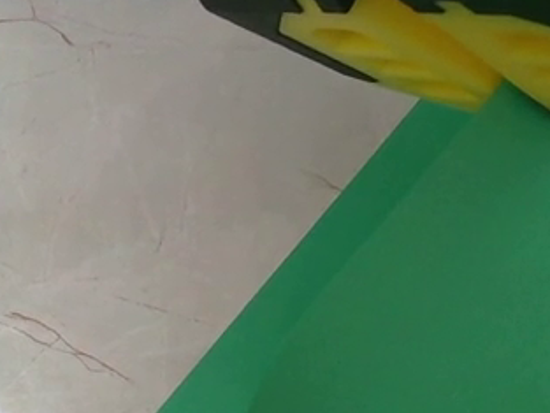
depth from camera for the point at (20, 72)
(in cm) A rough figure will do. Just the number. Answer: 17
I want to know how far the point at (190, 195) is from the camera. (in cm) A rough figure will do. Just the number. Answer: 16
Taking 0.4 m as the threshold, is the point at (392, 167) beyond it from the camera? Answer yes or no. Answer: No.
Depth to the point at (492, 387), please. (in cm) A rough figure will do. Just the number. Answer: 13
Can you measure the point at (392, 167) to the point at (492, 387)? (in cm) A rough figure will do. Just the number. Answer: 6
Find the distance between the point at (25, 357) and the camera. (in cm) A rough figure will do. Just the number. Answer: 16
